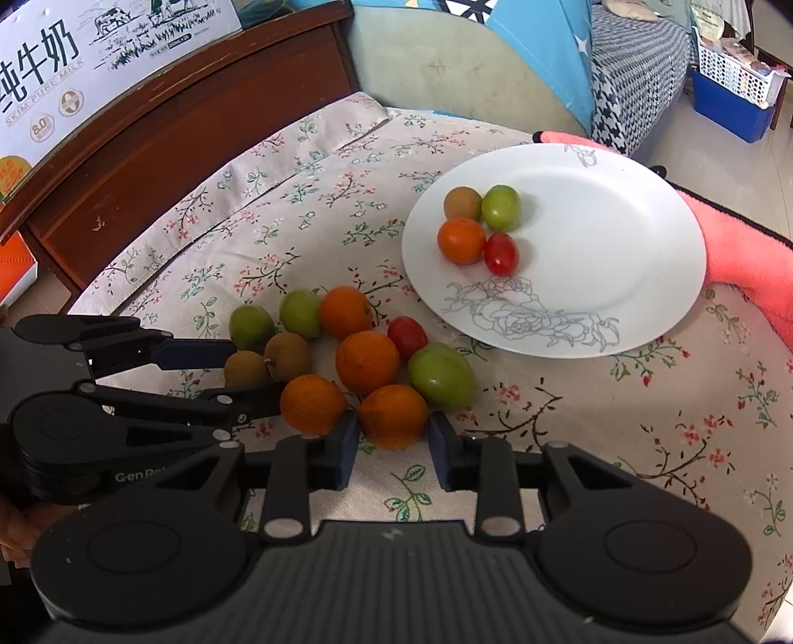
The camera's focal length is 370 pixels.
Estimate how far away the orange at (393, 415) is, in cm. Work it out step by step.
Real size ≈ 2.9 cm
Endpoints: (380, 388), (409, 446)
Size in pixels = √((409 - 380)² + (446 - 388)²) = 65 px
Distance from the camera = focal length · real size / size in pixels = 370 · 2.9 / 65 = 16.5 cm
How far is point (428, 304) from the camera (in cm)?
21.0
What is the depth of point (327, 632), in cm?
3.5
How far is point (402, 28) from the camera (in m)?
0.335
